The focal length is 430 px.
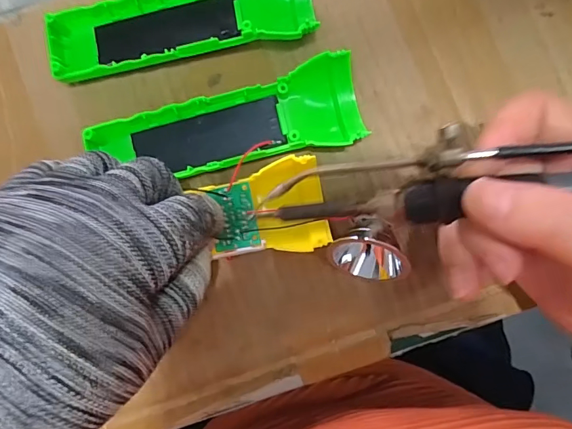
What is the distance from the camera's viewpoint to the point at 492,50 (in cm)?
27.4

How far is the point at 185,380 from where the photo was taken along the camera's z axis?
0.26m

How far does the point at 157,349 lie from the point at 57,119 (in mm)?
178

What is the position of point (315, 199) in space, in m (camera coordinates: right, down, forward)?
(0.017, -0.009, 0.259)

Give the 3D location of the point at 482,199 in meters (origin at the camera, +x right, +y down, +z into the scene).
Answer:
(0.076, -0.006, 0.173)

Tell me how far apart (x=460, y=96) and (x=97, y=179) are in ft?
0.71

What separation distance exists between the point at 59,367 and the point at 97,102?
0.616ft

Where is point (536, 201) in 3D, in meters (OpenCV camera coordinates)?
(0.091, -0.005, 0.165)

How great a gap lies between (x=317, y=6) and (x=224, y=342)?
21.6cm

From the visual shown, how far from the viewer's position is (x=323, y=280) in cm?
25.9

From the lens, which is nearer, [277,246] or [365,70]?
[277,246]

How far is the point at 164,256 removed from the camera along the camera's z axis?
0.516 feet

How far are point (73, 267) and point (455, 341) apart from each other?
1.294ft

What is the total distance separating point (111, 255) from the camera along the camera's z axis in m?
0.14

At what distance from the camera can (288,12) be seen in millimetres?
268

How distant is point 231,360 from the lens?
258mm

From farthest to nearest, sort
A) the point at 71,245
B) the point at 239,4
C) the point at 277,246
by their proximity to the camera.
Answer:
1. the point at 239,4
2. the point at 277,246
3. the point at 71,245

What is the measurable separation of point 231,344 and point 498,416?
0.14 m

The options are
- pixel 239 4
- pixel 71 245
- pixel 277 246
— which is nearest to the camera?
pixel 71 245

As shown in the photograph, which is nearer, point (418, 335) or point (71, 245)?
point (71, 245)

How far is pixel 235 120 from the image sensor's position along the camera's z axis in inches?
10.31

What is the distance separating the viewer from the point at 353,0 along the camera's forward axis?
0.27m

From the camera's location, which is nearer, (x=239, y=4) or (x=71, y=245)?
(x=71, y=245)
